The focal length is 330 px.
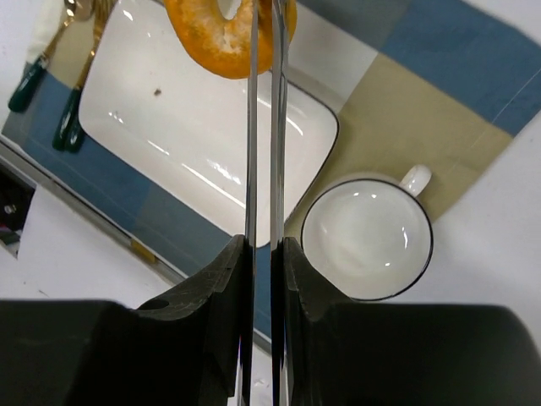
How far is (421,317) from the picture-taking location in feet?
0.11

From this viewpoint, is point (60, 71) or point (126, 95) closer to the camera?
point (126, 95)

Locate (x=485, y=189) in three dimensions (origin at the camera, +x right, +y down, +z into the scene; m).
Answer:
(0.182, -0.009, 0.288)

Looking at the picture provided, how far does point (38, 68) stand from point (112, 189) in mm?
161

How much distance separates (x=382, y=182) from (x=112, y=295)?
0.36 metres

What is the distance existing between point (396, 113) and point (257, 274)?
209 mm

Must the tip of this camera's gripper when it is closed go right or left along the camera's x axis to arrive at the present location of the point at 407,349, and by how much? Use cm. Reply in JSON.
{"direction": "right", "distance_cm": 1.8}

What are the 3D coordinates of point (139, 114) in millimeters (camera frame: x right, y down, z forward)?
(-147, -91, 350)

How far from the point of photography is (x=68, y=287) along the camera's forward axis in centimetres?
44.0

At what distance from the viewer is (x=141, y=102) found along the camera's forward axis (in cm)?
34.6

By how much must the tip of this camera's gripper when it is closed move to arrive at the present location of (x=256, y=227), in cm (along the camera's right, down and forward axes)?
(-1.5, 0.7, 17.5)

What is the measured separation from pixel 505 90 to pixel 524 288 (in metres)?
0.18

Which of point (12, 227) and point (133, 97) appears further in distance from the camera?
point (12, 227)

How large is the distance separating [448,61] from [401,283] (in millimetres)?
186

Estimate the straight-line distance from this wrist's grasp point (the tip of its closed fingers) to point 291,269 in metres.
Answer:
0.05

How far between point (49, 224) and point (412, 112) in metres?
0.45

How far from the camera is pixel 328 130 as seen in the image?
0.28 metres

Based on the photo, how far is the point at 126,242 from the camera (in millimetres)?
403

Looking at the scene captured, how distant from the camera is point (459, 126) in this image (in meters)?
0.27

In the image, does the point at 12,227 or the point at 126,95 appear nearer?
the point at 126,95

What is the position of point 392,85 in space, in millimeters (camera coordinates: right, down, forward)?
(99, -99, 284)

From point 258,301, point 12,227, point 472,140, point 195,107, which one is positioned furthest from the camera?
point 12,227

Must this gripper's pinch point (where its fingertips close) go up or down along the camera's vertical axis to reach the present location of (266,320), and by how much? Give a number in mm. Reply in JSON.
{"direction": "down", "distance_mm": 114}

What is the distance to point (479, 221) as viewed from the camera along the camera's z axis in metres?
0.29

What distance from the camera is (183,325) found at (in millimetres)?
47

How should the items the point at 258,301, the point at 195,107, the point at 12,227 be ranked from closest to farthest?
the point at 195,107
the point at 258,301
the point at 12,227

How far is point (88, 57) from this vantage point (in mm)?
360
